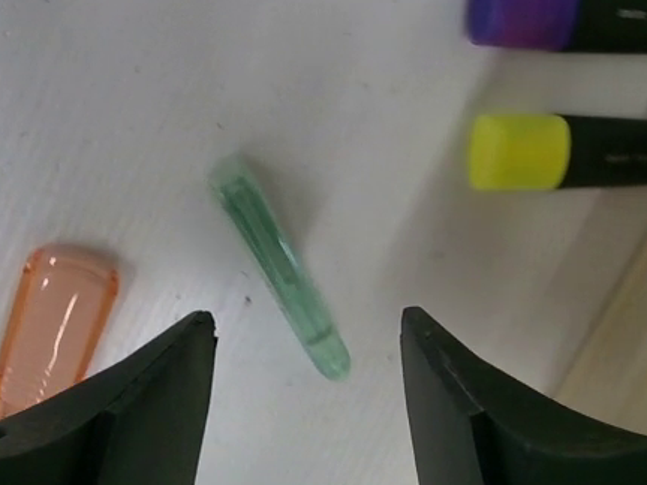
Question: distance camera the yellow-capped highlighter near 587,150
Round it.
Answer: 21cm

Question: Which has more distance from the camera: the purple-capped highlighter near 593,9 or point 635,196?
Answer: point 635,196

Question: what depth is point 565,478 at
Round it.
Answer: 5cm

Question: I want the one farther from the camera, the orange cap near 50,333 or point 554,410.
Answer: the orange cap near 50,333

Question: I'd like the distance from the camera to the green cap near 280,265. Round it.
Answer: 20cm

